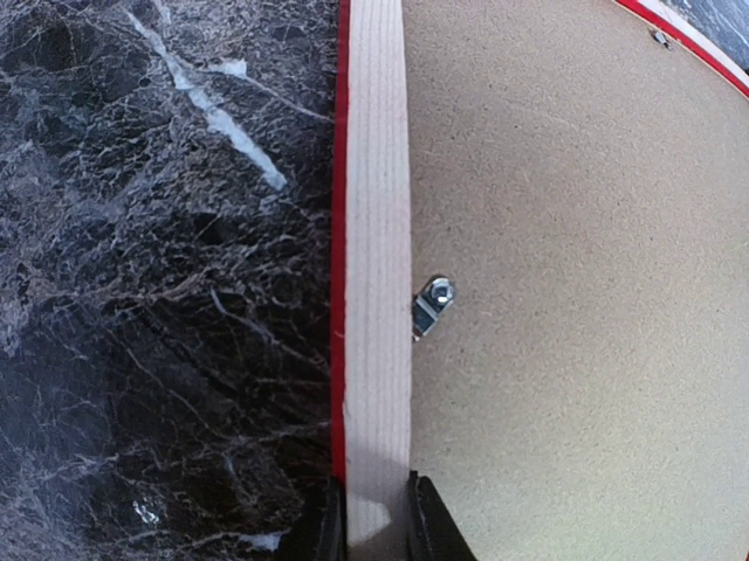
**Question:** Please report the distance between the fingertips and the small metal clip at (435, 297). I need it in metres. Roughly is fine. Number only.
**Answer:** 0.05

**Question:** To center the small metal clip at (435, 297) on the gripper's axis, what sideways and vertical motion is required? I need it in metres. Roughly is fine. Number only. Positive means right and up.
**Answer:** [0.02, 0.04]

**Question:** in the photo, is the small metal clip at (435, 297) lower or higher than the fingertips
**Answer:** higher

